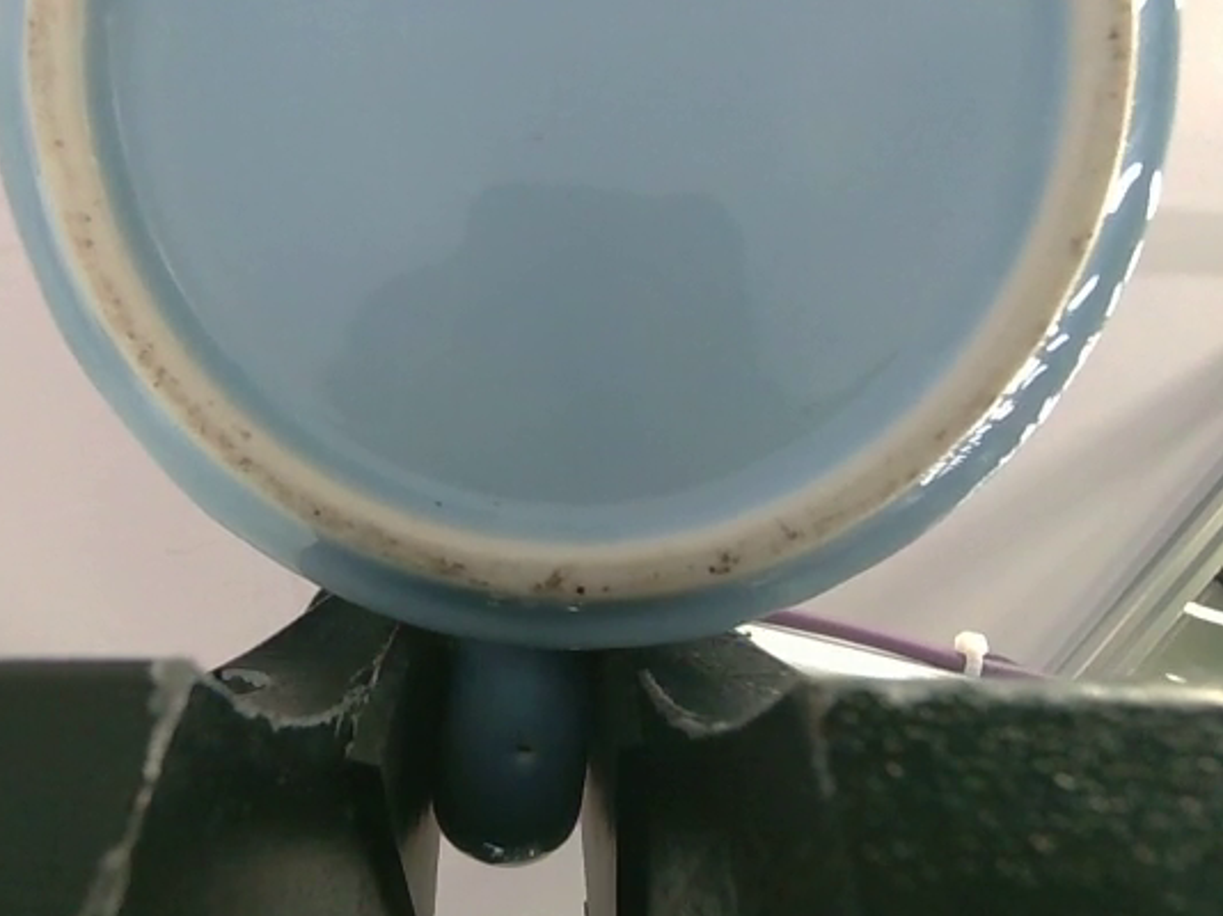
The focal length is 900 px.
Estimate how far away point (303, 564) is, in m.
0.084
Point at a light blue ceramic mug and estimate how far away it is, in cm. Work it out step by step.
Pixel: (576, 241)
Opposite edges: (28, 245), (1137, 245)
Apparent span = 1137 - 28 = 1109 px
Physical span: about 9.9 cm
Depth = focal length * physical span / apparent span = 900 * 9.9 / 1109 = 8.0 cm
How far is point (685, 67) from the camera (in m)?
0.082
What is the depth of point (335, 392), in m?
0.085
